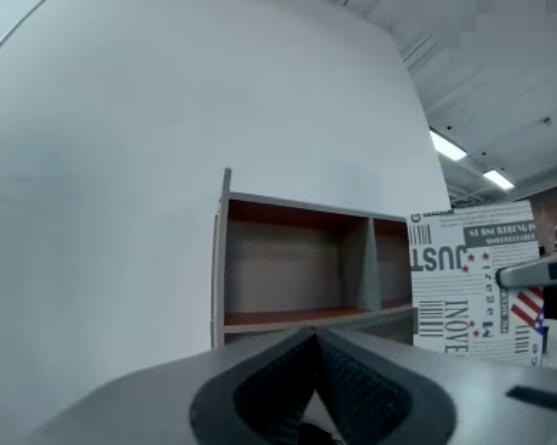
**Question:** What's the depth of the surface at (214, 243) in this frame? (Unit: inches) Number only.
**Answer:** 18.8

**Question:** Camera-to-surface at (493, 102) range? (Unit: inches) Number only.
**Answer:** 63.2

**Question:** Estimate the distance that separates the surface at (371, 52) and the surface at (434, 307). (Unit: inches) Number only.
**Answer:** 55.7

**Question:** distance camera the surface at (441, 185)
(Unit: inches) Number only.
**Answer:** 33.2

**Question:** What's the z-distance of the surface at (458, 82) from the camera? (Unit: inches) Number only.
**Answer:** 61.2

**Question:** which one closer to camera, the surface at (371, 52) or the surface at (434, 307)?
**Answer:** surface at (434, 307)

**Question:** the depth at the surface at (211, 142)? (Unit: inches) Number only.
**Answer:** 21.6

**Question:** Find the real distance, not the image one, between the surface at (214, 243) and the surface at (211, 142). (Unit: inches) Number only.
**Answer:** 10.4

